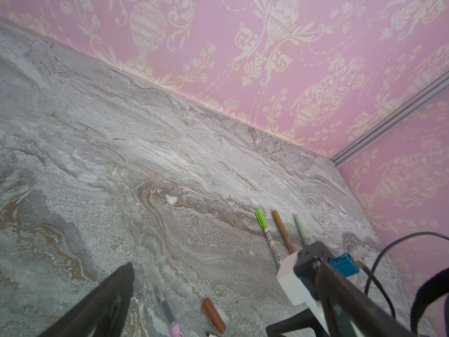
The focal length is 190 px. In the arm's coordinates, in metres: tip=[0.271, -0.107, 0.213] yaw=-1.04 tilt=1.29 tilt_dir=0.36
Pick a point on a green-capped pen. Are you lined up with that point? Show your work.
Green-capped pen: at (267, 233)
Going straight down, the gripper lands at: (136, 324)
Gap right in the image: about 0.215 m
Gap up in the image: about 0.152 m
Image right, in the arm's axes = (cos(yaw), sin(yaw)) = (cos(-1.04), sin(-1.04)) = (0.506, -0.862)
Image up, in the arm's axes = (-sin(yaw), cos(yaw)) = (0.862, 0.506)
Move = gap right * image right + gap up * image up = 0.215 * (0.506, -0.862) + 0.152 * (0.862, 0.506) = (0.240, -0.108) m
Goal = tip + move = (0.271, -0.107) + (0.240, -0.108) = (0.511, -0.215) m
Length of the move = sqrt(0.240^2 + (-0.108)^2) = 0.263 m
Lined up (within 0.02 m)? 0.263 >= 0.02, so no
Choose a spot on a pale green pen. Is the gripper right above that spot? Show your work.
Pale green pen: at (300, 229)
Going straight down, the gripper lands at: (136, 324)
Gap right in the image: about 0.325 m
Gap up in the image: about 0.187 m
Image right, in the arm's axes = (cos(yaw), sin(yaw)) = (cos(-1.04), sin(-1.04)) = (0.506, -0.862)
Image up, in the arm's axes = (-sin(yaw), cos(yaw)) = (0.862, 0.506)
Move = gap right * image right + gap up * image up = 0.325 * (0.506, -0.862) + 0.187 * (0.862, 0.506) = (0.326, -0.186) m
Goal = tip + move = (0.271, -0.107) + (0.326, -0.186) = (0.597, -0.293) m
Length of the move = sqrt(0.326^2 + (-0.186)^2) = 0.375 m
Lined up (within 0.02 m)? 0.375 >= 0.02, so no
